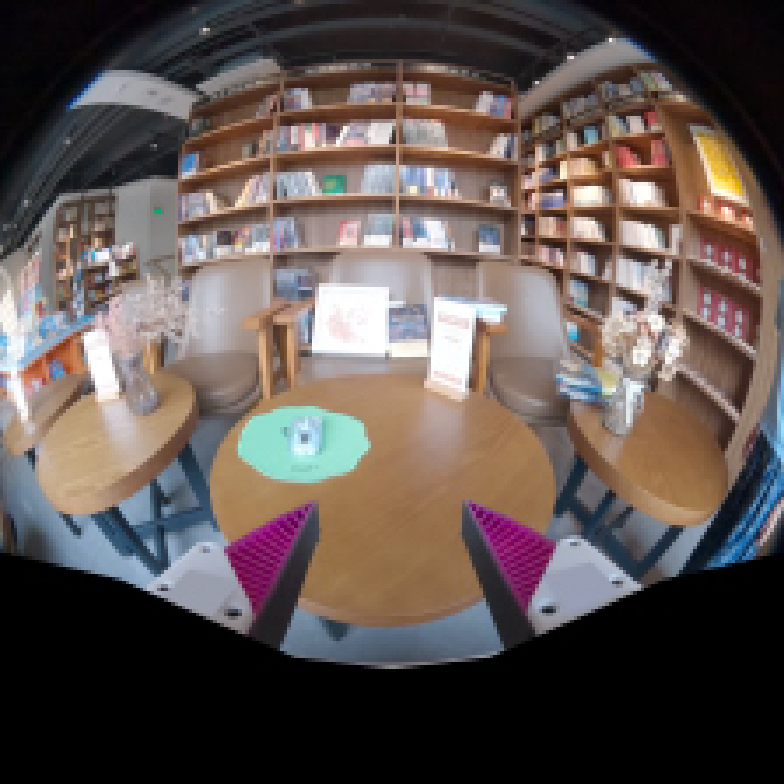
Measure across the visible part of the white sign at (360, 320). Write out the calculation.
True span ≈ 28.2 cm
Opposite edges: (316, 320), (386, 320)
Span in the image = 386 - 316 = 70 px
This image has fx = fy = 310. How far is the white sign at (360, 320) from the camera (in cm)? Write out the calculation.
Distance = focal length · true span / span in the image = 310 · 28.2 / 70 = 124.9 cm
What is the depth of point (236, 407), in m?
0.95
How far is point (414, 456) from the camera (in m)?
0.51
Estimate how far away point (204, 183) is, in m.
1.72
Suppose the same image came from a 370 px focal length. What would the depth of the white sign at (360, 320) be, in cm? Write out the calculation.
Distance = focal length · true span / span in the image = 370 · 28.2 / 70 = 149.1 cm
